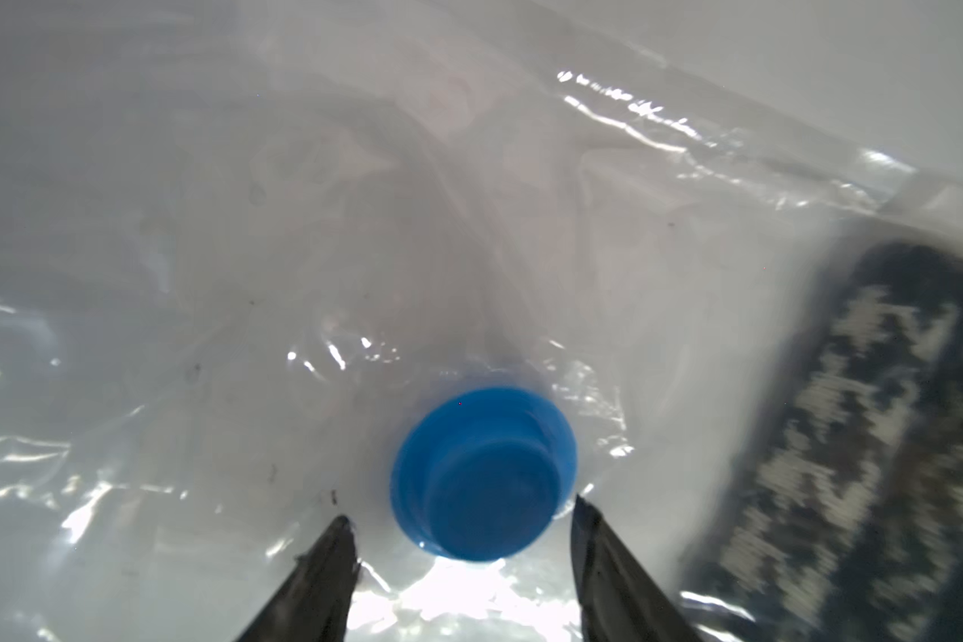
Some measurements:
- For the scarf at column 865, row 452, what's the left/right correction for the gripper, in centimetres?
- Right: 11.4cm
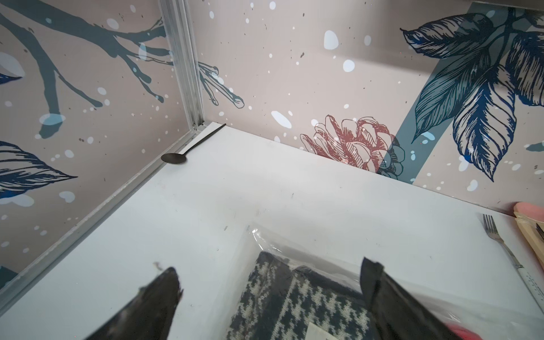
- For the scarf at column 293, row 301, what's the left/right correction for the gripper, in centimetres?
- Right: 2.9cm
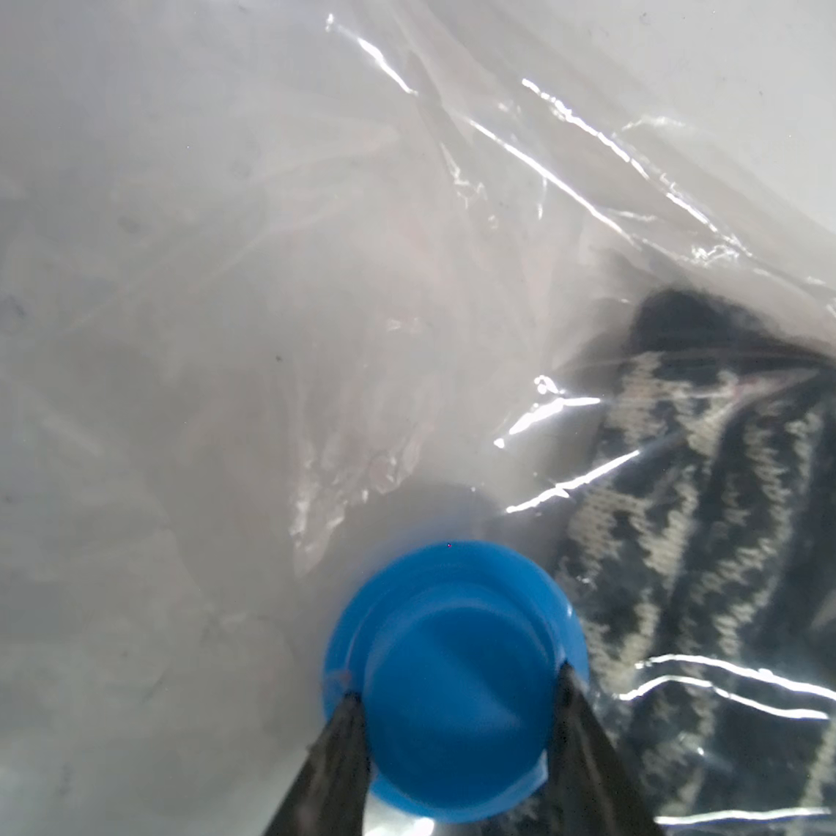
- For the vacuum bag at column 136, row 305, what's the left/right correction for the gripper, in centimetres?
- Left: 5.6cm
